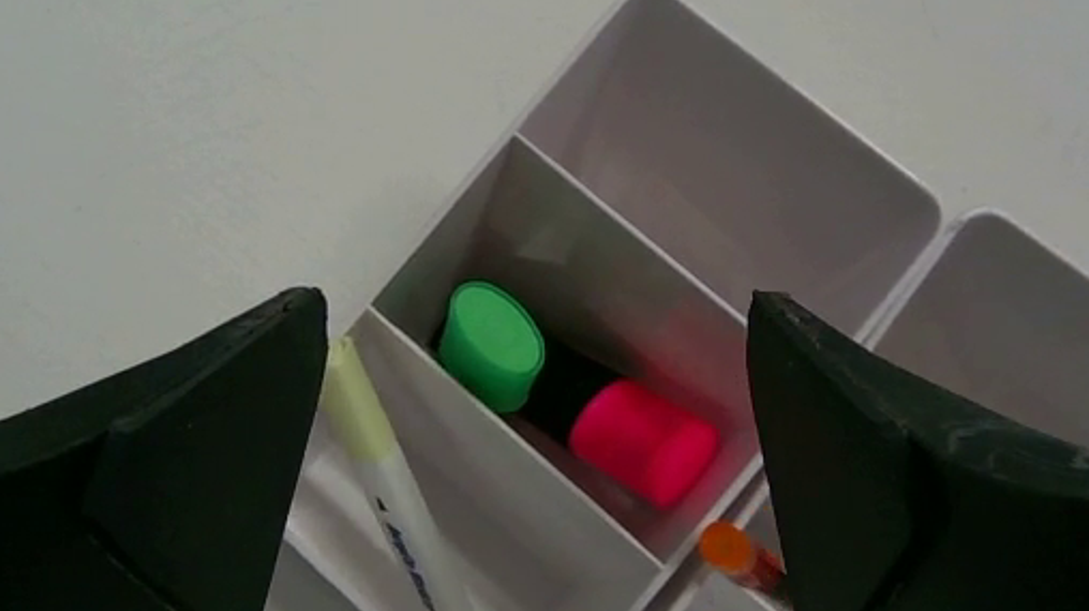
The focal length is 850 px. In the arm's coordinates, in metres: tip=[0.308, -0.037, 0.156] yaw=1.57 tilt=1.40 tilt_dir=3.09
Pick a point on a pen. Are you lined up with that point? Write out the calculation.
Pen: pixel (352, 408)
Going straight down, the gripper lands at: (477, 402)
Gap right in the picture ≈ -0.029 m
Gap up in the picture ≈ -0.003 m
Picture right, in the arm's axes = (cos(yaw), sin(yaw)) = (cos(1.57), sin(1.57)) = (0.001, 1.000)
Picture up, in the arm's axes = (-sin(yaw), cos(yaw)) = (-1.000, 0.001)
Move = gap right × picture right + gap up × picture up = -0.029 × (0.001, 1.000) + (-0.003) × (-1.000, 0.001) = (0.003, -0.029) m
Target = tip + move = (0.308, -0.037) + (0.003, -0.029) = (0.311, -0.066) m
Distance to move = √(0.003² + (-0.029)²) = 0.029 m
Lined up (within 0.02 m)? 0.029 ≥ 0.02, so no
